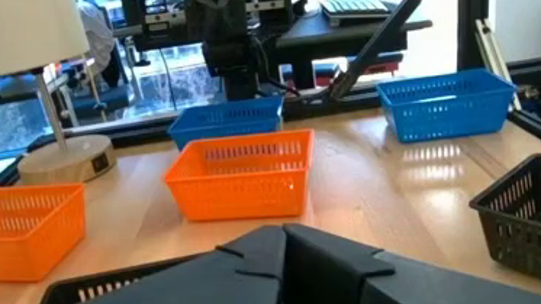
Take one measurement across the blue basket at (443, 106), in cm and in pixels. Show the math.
Actual size: about 15.6 cm
Edge pixels: (386, 112), (513, 97)
Apparent size = sqrt((513 - 386)^2 + (112 - 97)^2) = 128 px
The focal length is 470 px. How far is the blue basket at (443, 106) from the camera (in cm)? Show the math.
Depth = focal length * actual size / apparent size = 470 * 15.6 / 128 = 57.3 cm
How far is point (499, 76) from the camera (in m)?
0.648
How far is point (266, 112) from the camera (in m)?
0.722
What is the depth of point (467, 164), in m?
0.550
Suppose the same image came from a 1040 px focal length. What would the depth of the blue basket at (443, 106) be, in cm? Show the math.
Depth = focal length * actual size / apparent size = 1040 * 15.6 / 128 = 126.8 cm
